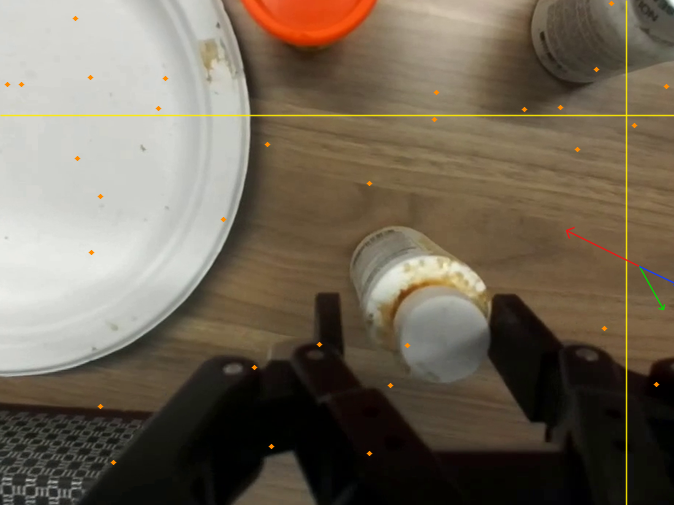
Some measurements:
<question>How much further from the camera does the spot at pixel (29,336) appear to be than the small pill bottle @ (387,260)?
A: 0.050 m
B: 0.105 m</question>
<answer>A</answer>
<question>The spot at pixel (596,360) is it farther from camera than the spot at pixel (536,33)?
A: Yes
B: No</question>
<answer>B</answer>
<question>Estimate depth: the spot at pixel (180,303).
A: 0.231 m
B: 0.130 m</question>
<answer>A</answer>
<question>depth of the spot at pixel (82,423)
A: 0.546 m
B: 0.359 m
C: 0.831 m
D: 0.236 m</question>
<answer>D</answer>
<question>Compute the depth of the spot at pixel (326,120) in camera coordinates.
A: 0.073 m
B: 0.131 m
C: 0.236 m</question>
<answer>C</answer>
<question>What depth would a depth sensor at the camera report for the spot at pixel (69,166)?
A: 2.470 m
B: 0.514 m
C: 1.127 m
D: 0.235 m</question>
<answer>D</answer>
